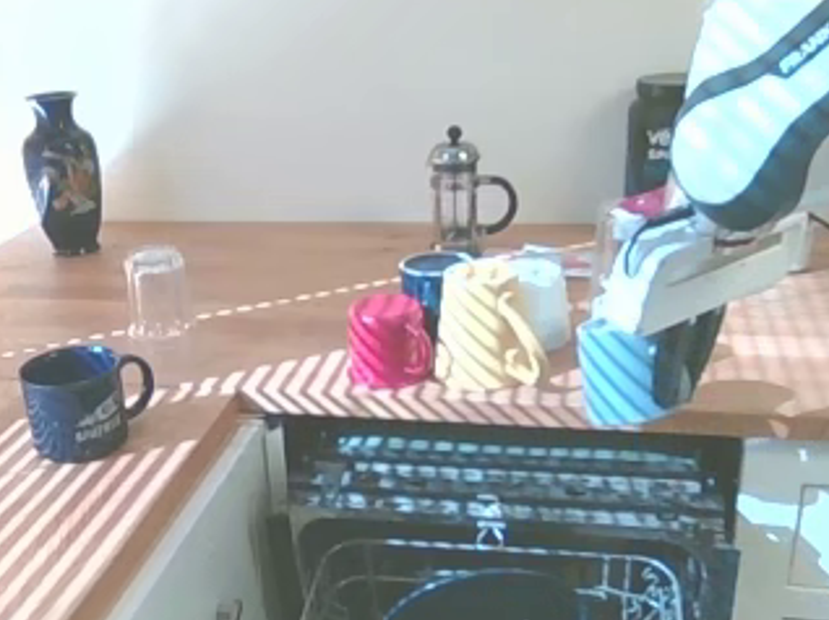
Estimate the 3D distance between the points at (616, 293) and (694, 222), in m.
0.077
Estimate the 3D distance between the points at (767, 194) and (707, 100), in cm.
7.0
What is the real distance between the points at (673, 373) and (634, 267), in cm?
14.9
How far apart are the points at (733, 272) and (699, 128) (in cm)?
22.5
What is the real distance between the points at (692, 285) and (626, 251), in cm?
7.7
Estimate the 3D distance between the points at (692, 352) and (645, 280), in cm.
12.9
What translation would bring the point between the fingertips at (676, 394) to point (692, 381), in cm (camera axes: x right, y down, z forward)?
0.8, -1.2, -1.6
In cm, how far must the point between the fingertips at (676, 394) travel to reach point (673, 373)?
3.2
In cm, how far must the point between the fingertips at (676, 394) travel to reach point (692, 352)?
5.3
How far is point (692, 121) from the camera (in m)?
0.651
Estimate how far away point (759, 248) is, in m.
0.842
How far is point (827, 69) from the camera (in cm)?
57.4
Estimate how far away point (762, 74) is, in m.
0.607
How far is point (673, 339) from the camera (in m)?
0.863
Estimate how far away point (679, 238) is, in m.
0.783
